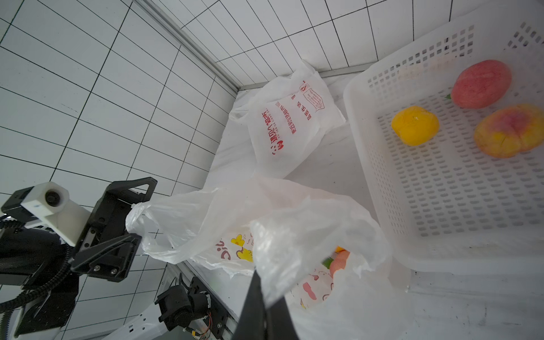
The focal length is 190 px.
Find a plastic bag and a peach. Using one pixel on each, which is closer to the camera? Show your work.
Plastic bag: pixel (293, 112), depth ~ 59.7 cm
Peach: pixel (482, 83), depth ~ 30.2 cm
Depths: 30.2 < 59.7
Answer: peach
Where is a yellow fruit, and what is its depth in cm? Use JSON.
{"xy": [414, 124], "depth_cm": 34.7}
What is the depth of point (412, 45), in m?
0.35
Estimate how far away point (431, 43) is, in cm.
33.7
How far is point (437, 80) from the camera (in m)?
0.38
